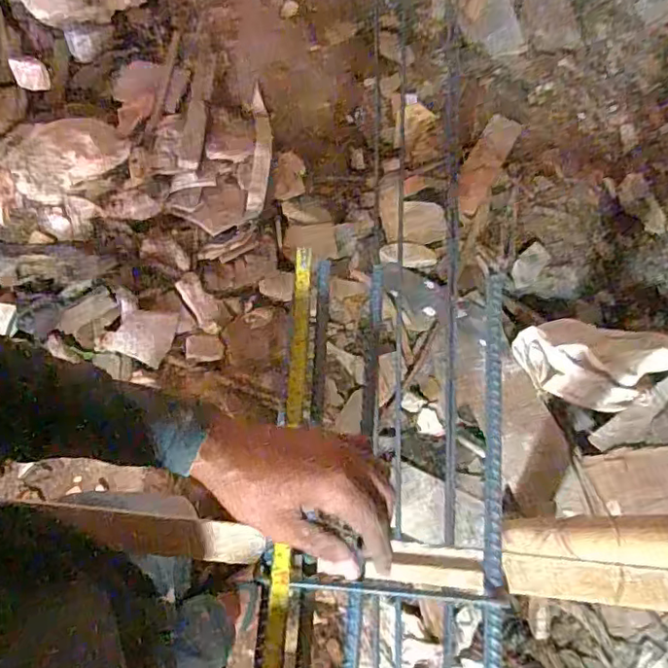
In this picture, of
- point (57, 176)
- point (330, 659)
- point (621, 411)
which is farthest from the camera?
point (57, 176)

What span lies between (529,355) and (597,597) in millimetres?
985

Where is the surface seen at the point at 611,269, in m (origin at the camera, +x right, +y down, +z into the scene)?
(0.771, -0.181, 1.664)

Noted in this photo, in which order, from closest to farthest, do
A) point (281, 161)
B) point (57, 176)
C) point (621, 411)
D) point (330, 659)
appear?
point (330, 659) < point (621, 411) < point (57, 176) < point (281, 161)

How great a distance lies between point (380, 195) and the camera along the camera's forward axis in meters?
1.679

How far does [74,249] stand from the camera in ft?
4.716

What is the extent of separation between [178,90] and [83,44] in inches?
14.31

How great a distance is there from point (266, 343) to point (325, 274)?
0.824 ft

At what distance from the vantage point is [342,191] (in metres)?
1.667

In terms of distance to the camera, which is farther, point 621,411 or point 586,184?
point 586,184

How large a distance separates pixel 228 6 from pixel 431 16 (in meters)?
0.644

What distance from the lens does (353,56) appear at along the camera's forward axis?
1795 millimetres

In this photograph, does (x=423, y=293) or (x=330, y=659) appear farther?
(x=423, y=293)

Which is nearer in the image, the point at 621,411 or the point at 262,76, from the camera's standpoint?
the point at 621,411

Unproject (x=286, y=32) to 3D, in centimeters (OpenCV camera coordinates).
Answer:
(-15.6, -95.8, 179.8)

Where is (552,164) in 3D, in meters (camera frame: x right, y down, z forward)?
(0.644, -0.504, 1.748)

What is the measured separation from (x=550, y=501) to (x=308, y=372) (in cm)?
63.0

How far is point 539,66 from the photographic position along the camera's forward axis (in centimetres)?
186.2

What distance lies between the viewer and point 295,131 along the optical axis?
1.700 meters

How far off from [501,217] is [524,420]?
62.8 cm

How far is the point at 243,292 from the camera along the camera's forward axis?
1.526m

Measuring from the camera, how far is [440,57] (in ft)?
5.935

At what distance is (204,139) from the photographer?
5.279 feet
